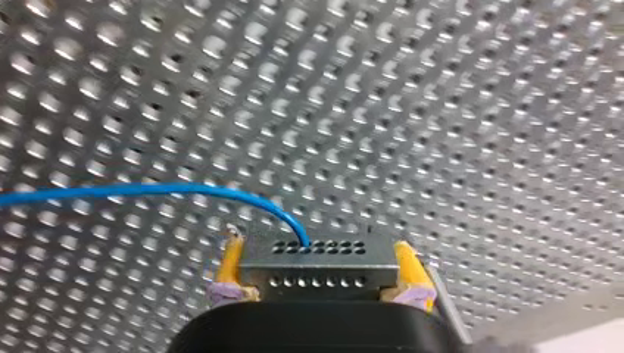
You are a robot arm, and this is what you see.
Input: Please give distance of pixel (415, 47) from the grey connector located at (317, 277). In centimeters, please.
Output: Approximately 15.4 cm.
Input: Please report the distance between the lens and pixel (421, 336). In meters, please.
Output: Approximately 0.084 m.
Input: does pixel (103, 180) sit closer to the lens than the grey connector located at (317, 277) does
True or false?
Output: False.
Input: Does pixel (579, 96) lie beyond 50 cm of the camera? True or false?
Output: False.
